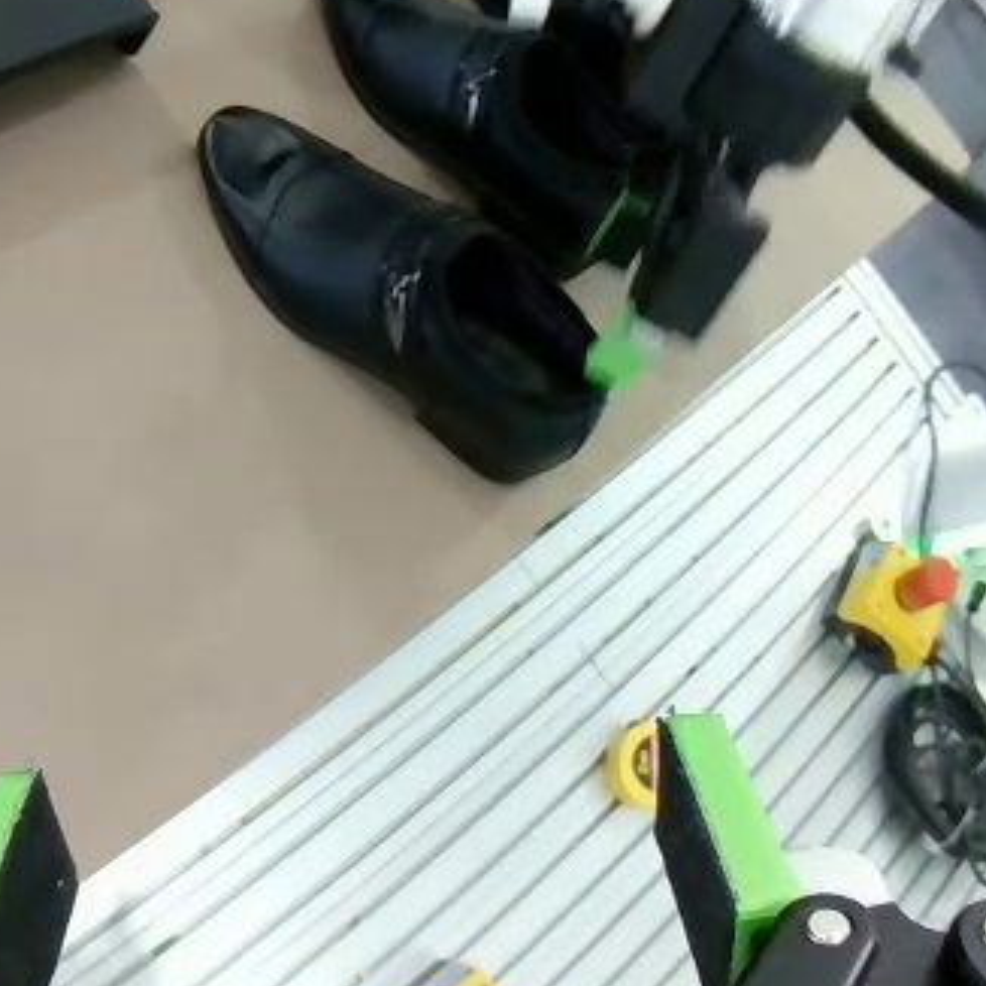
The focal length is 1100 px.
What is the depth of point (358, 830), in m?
0.66
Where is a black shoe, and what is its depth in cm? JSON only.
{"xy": [388, 279], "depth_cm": 55.2}
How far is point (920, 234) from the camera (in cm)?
224.4
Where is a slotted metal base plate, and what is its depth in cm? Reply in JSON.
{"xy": [430, 824], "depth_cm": 67.0}
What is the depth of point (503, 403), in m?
0.55
